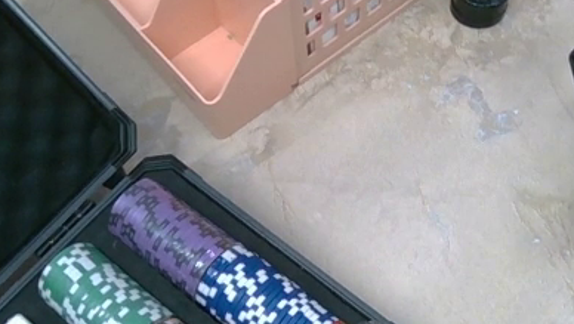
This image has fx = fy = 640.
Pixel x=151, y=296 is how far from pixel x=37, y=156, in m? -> Around 0.114 m, point to point.
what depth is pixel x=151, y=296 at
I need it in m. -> It's roughly 0.330 m from the lens.
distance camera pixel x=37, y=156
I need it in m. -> 0.376 m or so.
